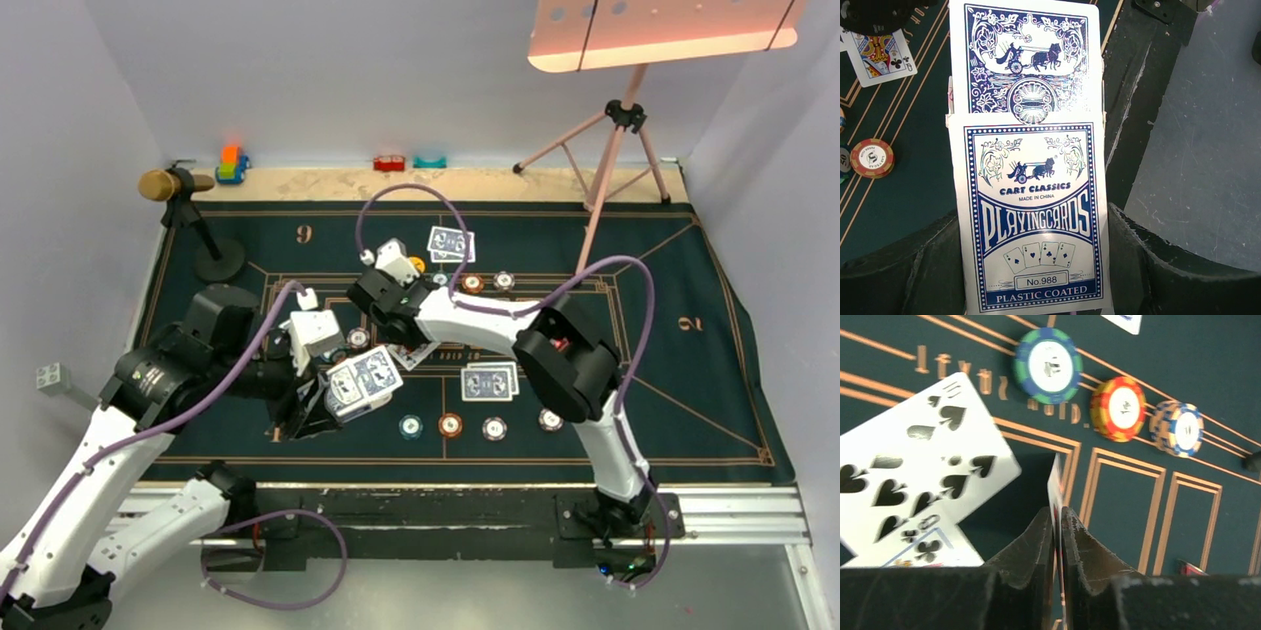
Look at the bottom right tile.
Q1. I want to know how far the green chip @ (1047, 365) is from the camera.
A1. 6.7in

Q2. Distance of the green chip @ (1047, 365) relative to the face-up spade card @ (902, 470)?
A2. 3.5in

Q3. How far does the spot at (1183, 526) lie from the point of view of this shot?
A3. 11.1in

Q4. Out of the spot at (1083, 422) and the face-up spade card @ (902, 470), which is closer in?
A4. the face-up spade card @ (902, 470)

